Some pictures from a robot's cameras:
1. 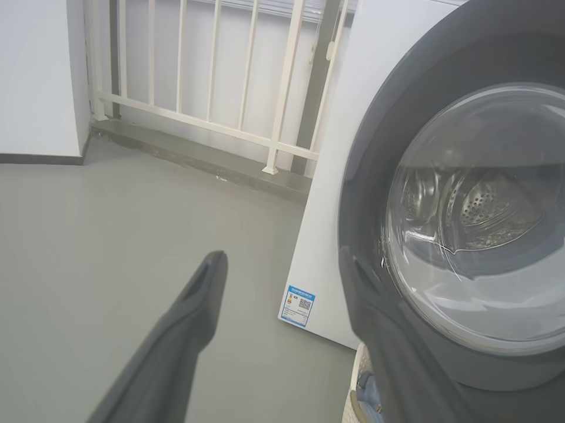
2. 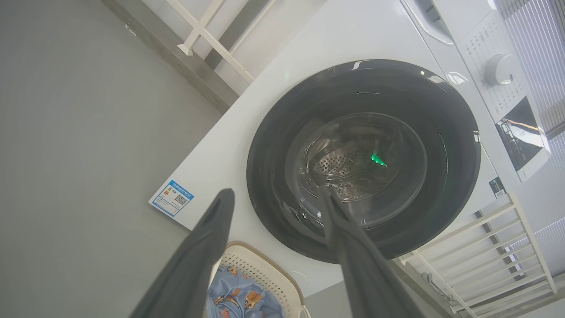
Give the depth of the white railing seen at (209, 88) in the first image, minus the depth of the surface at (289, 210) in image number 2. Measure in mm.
826 mm

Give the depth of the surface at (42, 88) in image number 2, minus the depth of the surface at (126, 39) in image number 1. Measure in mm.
-790 mm

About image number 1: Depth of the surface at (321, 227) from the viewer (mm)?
564 mm

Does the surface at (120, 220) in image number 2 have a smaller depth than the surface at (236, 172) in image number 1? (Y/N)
Y

